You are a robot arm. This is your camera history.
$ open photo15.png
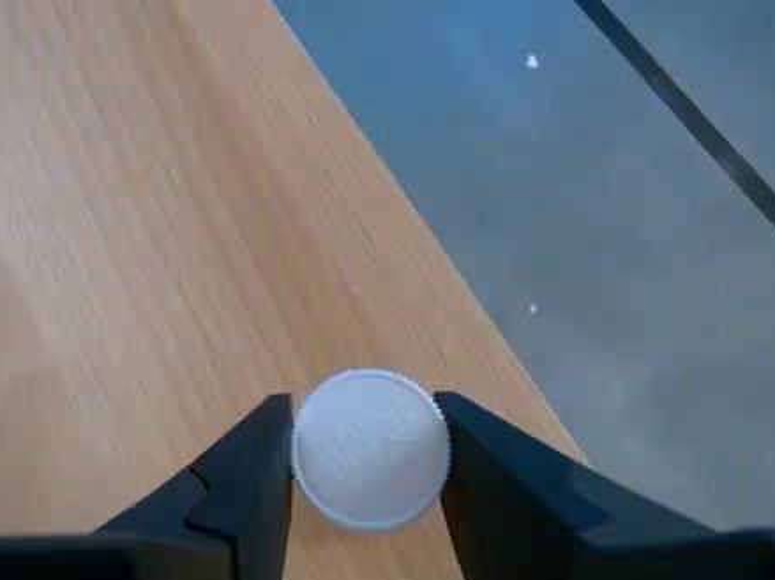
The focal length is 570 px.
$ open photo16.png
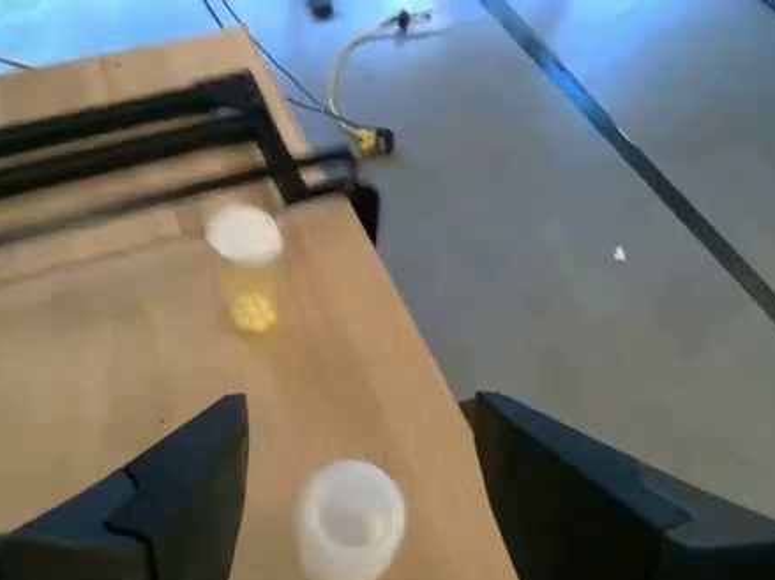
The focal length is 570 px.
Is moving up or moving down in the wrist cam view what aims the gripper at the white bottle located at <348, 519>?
down
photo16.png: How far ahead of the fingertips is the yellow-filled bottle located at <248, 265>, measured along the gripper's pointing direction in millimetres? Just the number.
116
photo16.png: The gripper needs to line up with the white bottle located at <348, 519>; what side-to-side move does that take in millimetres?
1 left
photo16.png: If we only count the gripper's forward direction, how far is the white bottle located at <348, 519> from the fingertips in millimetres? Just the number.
40
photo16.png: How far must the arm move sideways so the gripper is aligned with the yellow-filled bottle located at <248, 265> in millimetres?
37 left
